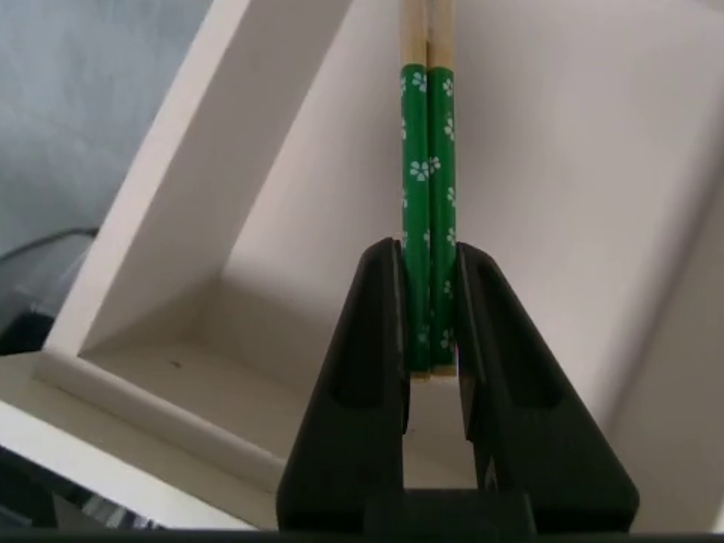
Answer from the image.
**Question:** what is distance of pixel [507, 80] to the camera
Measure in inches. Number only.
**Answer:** 15.7

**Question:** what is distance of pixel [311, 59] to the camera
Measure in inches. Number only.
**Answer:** 14.9

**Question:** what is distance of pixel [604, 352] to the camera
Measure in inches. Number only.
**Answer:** 15.2

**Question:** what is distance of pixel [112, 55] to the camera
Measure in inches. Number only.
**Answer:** 32.4

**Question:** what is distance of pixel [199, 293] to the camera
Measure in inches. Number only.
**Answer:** 15.3

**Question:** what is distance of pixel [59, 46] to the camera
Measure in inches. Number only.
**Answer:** 32.8

